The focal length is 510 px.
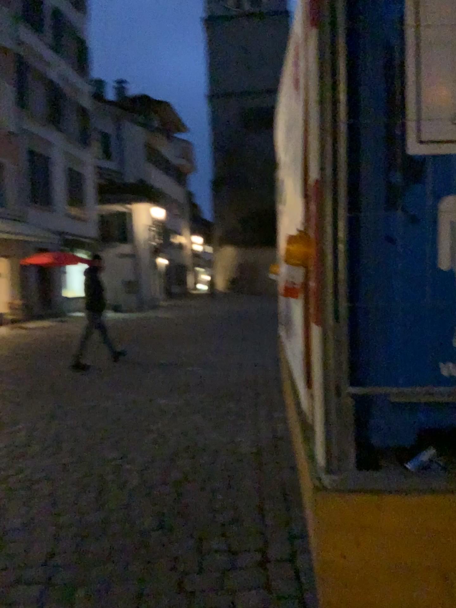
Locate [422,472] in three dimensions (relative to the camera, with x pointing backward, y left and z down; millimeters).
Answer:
(-1740, -672, 602)

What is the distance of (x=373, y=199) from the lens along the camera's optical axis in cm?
175

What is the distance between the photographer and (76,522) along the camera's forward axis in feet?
8.72

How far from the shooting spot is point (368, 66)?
1.75 metres

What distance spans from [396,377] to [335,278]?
42 cm

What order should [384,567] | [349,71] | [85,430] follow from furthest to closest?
1. [85,430]
2. [349,71]
3. [384,567]

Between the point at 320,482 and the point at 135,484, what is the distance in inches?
65.0

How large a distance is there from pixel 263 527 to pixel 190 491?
1.95 feet

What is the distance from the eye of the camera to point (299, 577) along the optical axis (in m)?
2.03

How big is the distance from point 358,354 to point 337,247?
1.27 ft

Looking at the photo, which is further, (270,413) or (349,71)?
(270,413)

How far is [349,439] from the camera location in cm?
175

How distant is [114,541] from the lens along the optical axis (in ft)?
8.03

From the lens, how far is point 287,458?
3193 mm

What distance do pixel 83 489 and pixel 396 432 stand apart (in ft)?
6.70

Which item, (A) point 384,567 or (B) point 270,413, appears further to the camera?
(B) point 270,413

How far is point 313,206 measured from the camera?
173 cm

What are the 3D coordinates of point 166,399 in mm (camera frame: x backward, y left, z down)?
(-4973, 596, 997)

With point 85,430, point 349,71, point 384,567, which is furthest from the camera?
point 85,430

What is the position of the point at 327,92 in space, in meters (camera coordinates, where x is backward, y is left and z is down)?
(-1.69, -0.34, -0.68)

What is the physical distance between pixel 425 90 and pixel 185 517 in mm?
2215

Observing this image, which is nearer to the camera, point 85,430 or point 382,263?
point 382,263

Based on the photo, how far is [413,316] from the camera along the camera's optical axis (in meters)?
1.77
